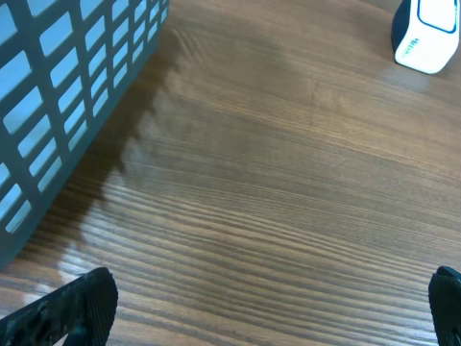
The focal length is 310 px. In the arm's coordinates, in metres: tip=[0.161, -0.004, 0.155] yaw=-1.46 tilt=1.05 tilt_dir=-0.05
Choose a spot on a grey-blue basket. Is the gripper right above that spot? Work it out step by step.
Grey-blue basket: at (60, 52)
Where the gripper would land: (211, 336)
Offset right in the image ≈ -0.113 m
Offset up in the image ≈ 0.125 m
Image right, in the arm's axes = (cos(yaw), sin(yaw)) = (cos(-1.46), sin(-1.46)) = (0.111, -0.994)
Image up, in the arm's axes = (-sin(yaw), cos(yaw)) = (0.994, 0.111)
Move = offset right × image right + offset up × image up = -0.113 × (0.111, -0.994) + 0.125 × (0.994, 0.111) = (0.112, 0.126) m
Target = tip + move = (0.161, -0.004) + (0.112, 0.126) = (0.273, 0.122) m
Length of the move = √(0.112² + 0.126²) = 0.169 m
Lined up (within 0.02 m)? 0.169 ≥ 0.02, so no
